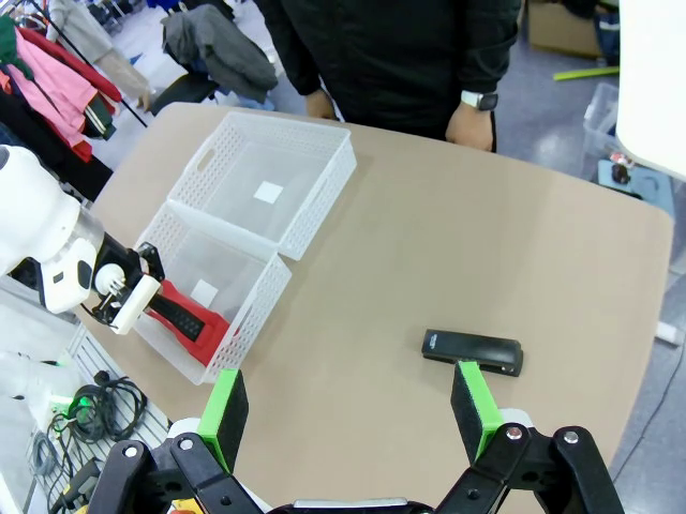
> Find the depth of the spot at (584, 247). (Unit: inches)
17.6
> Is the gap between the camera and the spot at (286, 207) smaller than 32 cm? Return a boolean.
False
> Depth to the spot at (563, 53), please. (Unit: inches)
68.3
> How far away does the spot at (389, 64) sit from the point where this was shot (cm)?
58.3
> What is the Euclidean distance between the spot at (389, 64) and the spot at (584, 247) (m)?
0.415
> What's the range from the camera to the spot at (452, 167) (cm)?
56.5
